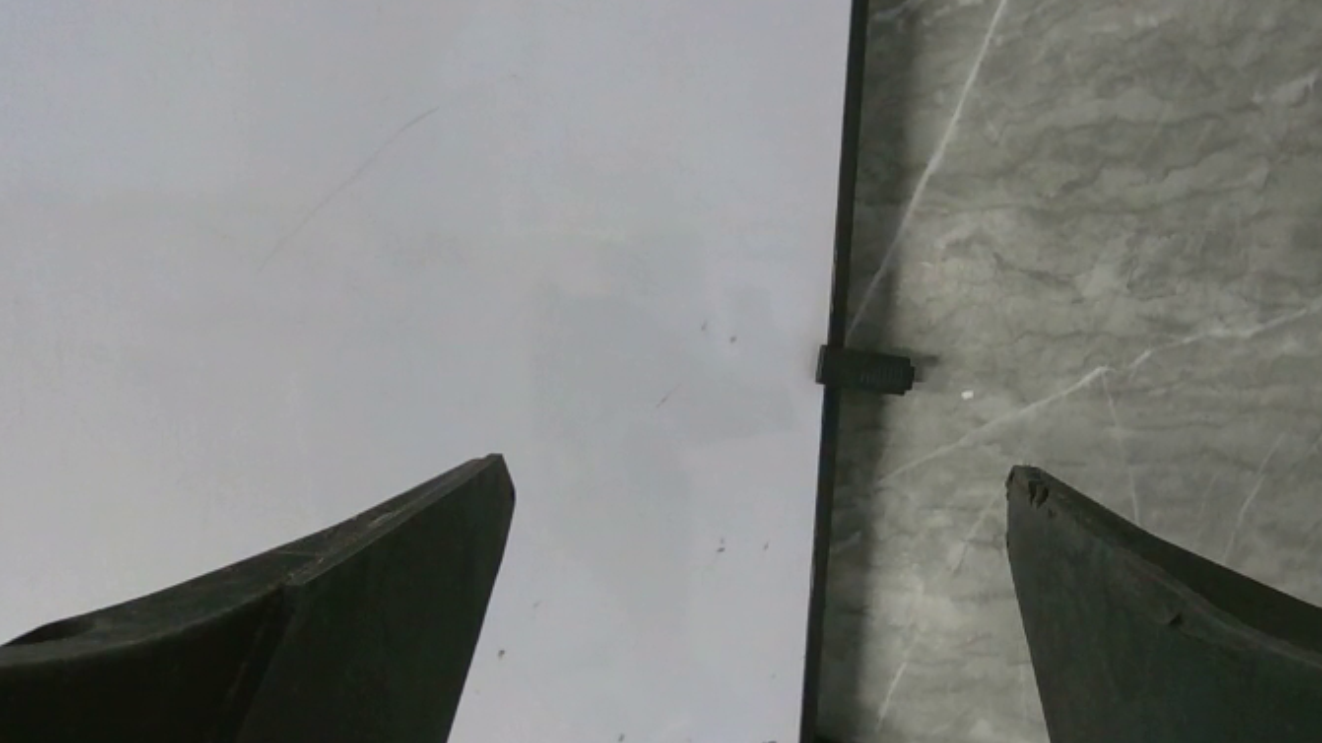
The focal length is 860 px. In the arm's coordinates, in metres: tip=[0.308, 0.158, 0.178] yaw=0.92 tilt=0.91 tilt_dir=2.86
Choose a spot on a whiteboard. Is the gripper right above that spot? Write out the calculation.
Whiteboard: at (389, 160)
Where the gripper would land: (970, 405)
Error right in the image ≈ -0.152 m
Error up in the image ≈ 0.078 m
Image right, in the arm's axes = (cos(yaw), sin(yaw)) = (cos(0.92), sin(0.92)) = (0.606, 0.796)
Image up, in the arm's axes = (-sin(yaw), cos(yaw)) = (-0.796, 0.606)
Move = error right × image right + error up × image up = -0.152 × (0.606, 0.796) + 0.078 × (-0.796, 0.606) = (-0.154, -0.074) m
Goal = tip + move = (0.308, 0.158) + (-0.154, -0.074) = (0.154, 0.084) m
Distance to move = √((-0.154)² + (-0.074)²) = 0.171 m
Lined up (within 0.02 m)? 0.171 ≥ 0.02, so no
